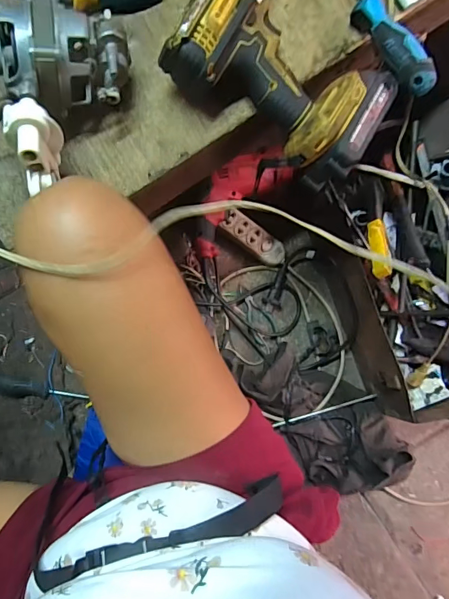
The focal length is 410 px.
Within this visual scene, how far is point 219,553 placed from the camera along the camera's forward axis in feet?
0.755

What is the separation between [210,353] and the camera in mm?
414

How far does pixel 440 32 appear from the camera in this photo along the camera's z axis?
69.2 centimetres

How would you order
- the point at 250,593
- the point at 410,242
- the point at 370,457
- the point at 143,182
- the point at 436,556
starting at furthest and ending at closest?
the point at 436,556, the point at 370,457, the point at 410,242, the point at 143,182, the point at 250,593

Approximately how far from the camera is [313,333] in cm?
79.3

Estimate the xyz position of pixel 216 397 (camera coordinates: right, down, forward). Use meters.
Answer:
(-0.012, 0.103, 0.403)

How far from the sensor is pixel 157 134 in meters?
0.457

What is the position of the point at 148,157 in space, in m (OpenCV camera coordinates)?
(-0.088, -0.145, 0.453)

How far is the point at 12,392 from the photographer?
66.1 centimetres

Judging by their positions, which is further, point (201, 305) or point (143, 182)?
point (201, 305)

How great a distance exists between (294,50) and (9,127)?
31.0 cm

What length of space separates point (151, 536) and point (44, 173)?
33.9 centimetres

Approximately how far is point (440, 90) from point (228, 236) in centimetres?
36.8

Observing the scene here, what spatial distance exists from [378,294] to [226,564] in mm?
574

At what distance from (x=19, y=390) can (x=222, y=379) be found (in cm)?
44.5

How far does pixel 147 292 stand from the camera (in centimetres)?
34.7

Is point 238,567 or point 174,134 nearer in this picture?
point 238,567

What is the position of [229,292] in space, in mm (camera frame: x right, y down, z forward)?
(-2, -1, 780)

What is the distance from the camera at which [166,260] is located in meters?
0.361

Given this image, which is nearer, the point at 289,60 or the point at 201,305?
the point at 289,60

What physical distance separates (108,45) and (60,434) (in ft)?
1.931

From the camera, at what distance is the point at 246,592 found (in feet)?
0.680

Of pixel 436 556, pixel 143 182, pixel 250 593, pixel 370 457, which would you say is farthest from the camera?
pixel 436 556
